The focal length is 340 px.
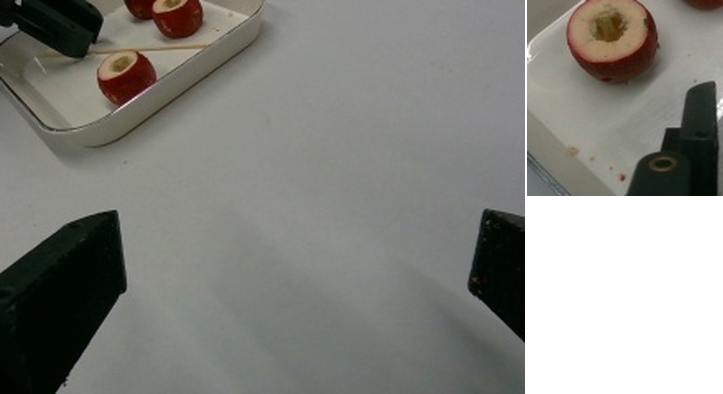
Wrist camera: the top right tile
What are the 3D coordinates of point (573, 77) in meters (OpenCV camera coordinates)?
(-0.018, -0.008, 0.129)

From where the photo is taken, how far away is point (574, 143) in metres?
0.119

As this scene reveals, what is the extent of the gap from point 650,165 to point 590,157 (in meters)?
0.051

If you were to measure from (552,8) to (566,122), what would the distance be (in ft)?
0.150

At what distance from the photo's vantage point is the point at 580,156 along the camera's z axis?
116 millimetres

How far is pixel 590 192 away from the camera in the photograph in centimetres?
10.5

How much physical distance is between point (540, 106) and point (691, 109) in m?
0.062

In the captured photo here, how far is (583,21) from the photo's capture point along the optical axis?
11.5 cm

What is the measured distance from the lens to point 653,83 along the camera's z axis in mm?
122

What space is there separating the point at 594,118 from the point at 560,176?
0.025 meters

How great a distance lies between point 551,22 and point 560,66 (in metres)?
0.020

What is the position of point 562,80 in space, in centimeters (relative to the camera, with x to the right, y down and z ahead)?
(-2.1, -0.6, 12.9)

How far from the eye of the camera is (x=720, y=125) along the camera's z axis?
111mm

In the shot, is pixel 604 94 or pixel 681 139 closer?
pixel 681 139

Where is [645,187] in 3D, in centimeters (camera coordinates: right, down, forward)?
(0.4, 1.6, 6.2)

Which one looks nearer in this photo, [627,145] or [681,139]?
[681,139]

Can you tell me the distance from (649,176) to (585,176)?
50 millimetres

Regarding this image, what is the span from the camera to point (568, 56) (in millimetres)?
133

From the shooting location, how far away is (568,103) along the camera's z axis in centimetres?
12.5

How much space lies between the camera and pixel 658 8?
0.134 meters

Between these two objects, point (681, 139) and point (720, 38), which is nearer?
point (681, 139)
